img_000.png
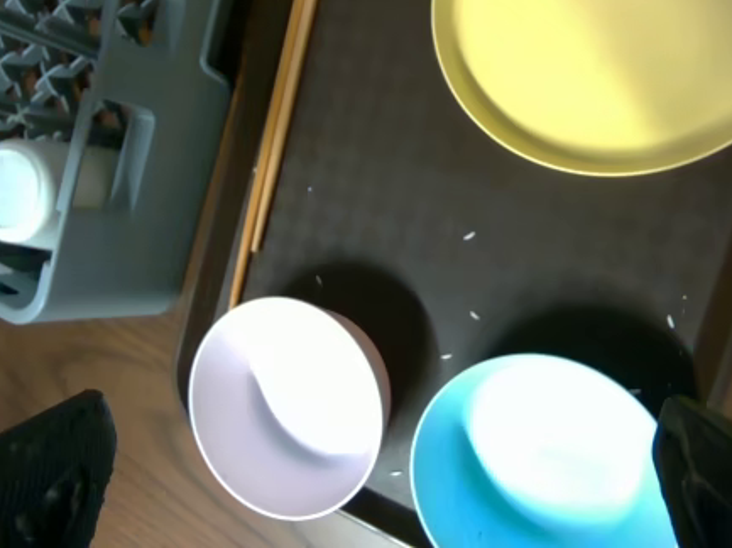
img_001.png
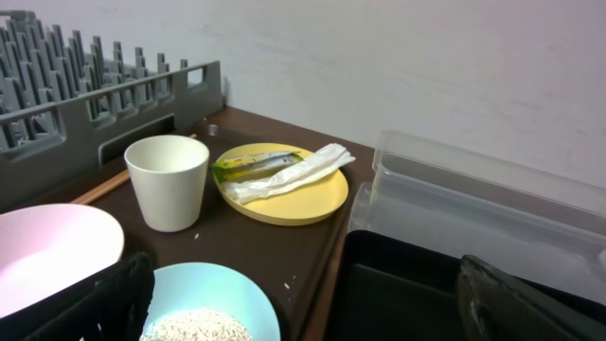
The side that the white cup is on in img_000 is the left.
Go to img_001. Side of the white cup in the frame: left.
